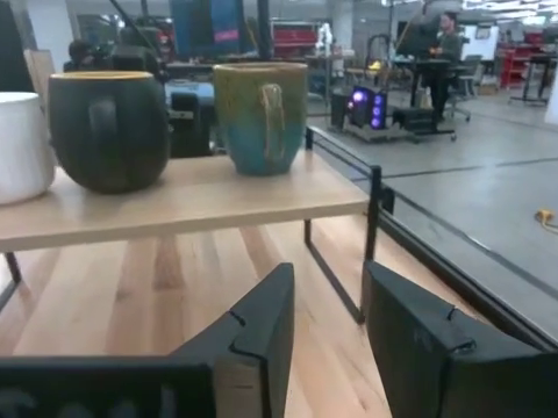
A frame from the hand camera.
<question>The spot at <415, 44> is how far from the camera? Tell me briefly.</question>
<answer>The depth is 14.1 ft.</answer>
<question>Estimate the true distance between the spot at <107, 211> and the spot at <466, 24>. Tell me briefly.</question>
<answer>roughly 17.9 ft</answer>
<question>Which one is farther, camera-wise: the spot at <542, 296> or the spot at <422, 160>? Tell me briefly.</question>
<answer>It would be the spot at <422, 160>.</answer>
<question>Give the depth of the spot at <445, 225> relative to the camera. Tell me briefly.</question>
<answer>Depth: 8.3 ft.</answer>
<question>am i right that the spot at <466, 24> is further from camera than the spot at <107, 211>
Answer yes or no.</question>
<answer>Yes</answer>
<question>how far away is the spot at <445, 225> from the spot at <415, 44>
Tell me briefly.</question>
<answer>About 8.9 ft.</answer>
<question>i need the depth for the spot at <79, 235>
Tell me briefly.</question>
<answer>That's 1.0 ft.</answer>
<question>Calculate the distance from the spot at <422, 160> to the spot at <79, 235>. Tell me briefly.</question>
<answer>Somewhere around 12.7 ft.</answer>
